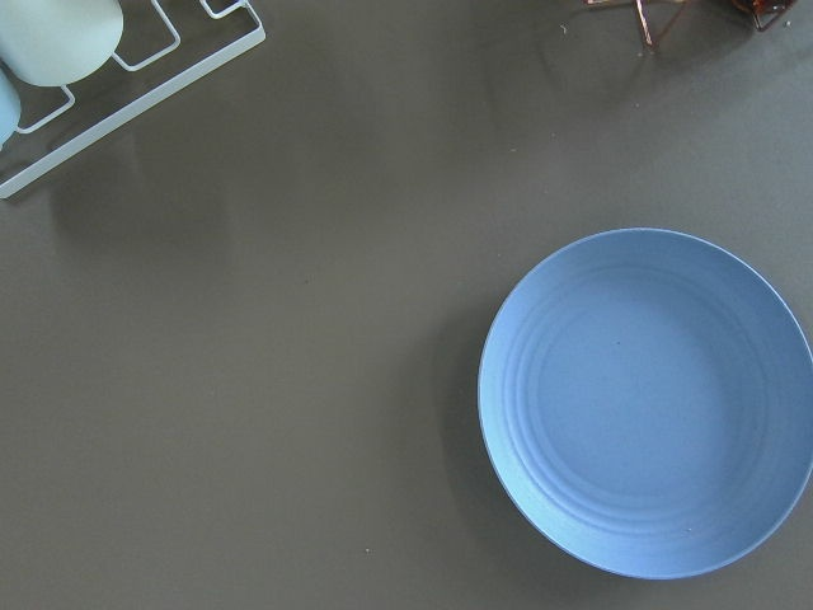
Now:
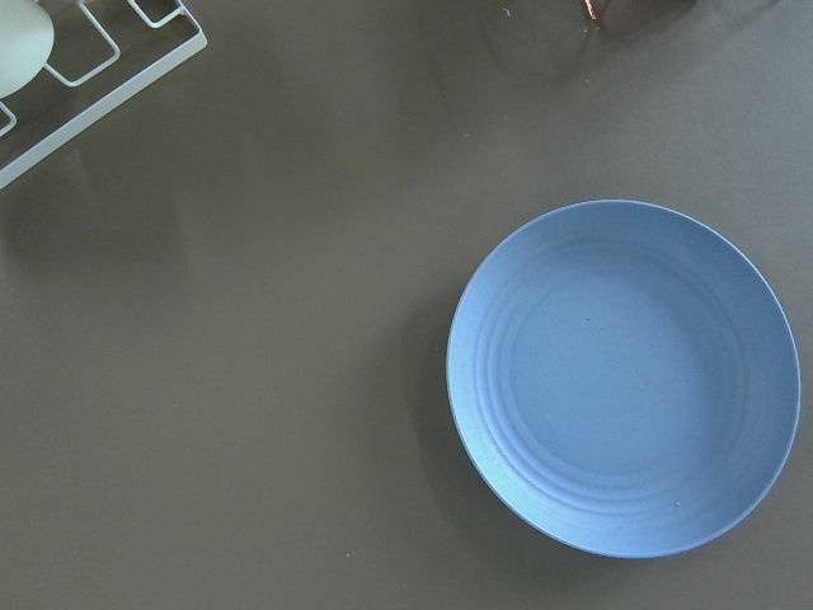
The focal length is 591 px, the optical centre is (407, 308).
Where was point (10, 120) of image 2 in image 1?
[69, 99]
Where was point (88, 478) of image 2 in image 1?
[123, 455]
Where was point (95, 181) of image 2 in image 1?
[148, 166]
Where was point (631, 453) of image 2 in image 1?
[649, 476]
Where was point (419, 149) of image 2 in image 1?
[466, 160]
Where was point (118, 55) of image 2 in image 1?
[178, 42]
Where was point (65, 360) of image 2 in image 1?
[108, 339]
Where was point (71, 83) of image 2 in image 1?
[131, 67]
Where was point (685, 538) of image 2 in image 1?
[694, 563]
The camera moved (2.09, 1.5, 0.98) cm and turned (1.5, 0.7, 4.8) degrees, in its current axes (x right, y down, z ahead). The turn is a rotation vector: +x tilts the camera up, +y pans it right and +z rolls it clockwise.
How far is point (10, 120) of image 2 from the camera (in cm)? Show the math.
In image 1: (69, 99)
Lens distortion: small
Without the rotation = (69, 99) rotated by (-1.5, -0.7, -4.8) degrees = (47, 144)
Parallax in x = 47 − 10 = 37 px
Pixels from centre = 47 − 407 = -360 px
Depth = (focal length × move right − pixels from centre × move ahead) ÷ parallax = (591 × 2.09 − (-360) × 0.98) ÷ 37 = (1235.19 − (-352.8)) ÷ 37 = 1587.99 ÷ 37 = 42.9 cm
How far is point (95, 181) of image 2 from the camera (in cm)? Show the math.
In image 1: (148, 166)
Lens distortion: small
Without the rotation = (148, 166) rotated by (-1.5, -0.7, -4.8) degrees = (130, 204)
Parallax in x = 130 − 95 = 35 px
Pixels from centre = 130 − 407 = -277 px
Depth = (focal length × move right − pixels from centre × move ahead) ÷ parallax = (591 × 2.09 − (-277) × 0.98) ÷ 35 = (1235.19 − (-271.46)) ÷ 35 = 1506.65 ÷ 35 = 43.0 cm
